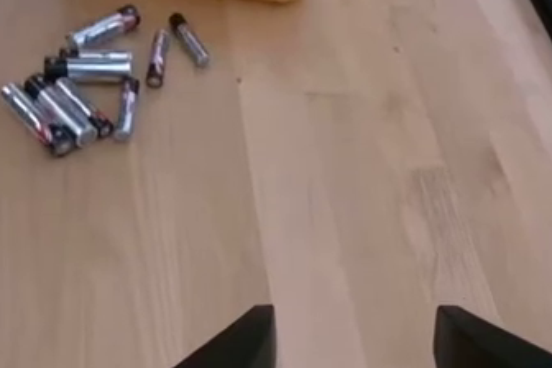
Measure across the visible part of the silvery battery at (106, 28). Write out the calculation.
Physical span ≈ 5.2 cm
Endpoints: (70, 47), (139, 12)
Span in the image = √((139 - 70)² + (47 - 12)²) = 77 px
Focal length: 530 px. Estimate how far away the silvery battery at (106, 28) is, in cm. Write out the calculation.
Depth = focal length · physical span / span in the image = 530 · 5.2 / 77 = 35.8 cm
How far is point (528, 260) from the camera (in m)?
0.355
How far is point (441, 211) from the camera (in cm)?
35.4
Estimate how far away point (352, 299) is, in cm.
30.4
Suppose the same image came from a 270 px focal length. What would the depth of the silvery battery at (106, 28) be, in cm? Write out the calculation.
Depth = focal length · physical span / span in the image = 270 · 5.2 / 77 = 18.2 cm
